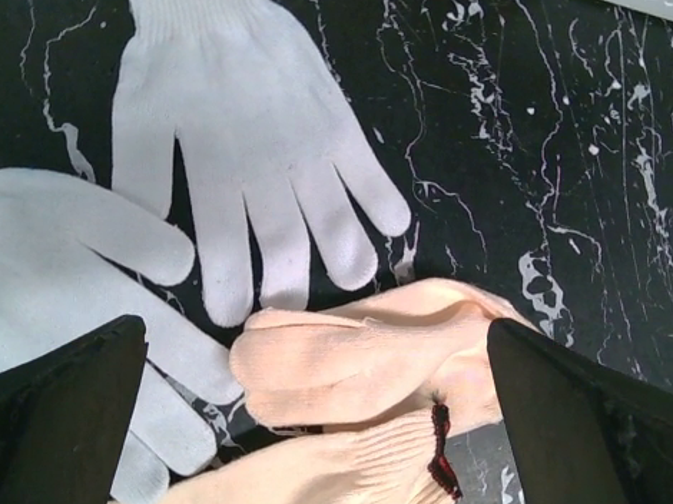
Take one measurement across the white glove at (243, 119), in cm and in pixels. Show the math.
Actual span ≈ 13.3 cm
Edge pixels: (118, 192), (328, 71)
Apparent span = √((328 − 118)² + (192 − 71)²) = 242 px
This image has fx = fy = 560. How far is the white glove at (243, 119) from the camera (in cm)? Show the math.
Distance from the camera = focal length × actual span / apparent span = 560 × 13.3 / 242 = 30.8 cm
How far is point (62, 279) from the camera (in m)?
0.285
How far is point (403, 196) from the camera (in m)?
0.331
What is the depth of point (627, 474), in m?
0.082
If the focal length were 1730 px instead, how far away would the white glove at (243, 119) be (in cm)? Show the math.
Distance from the camera = focal length × actual span / apparent span = 1730 × 13.3 / 242 = 95.1 cm
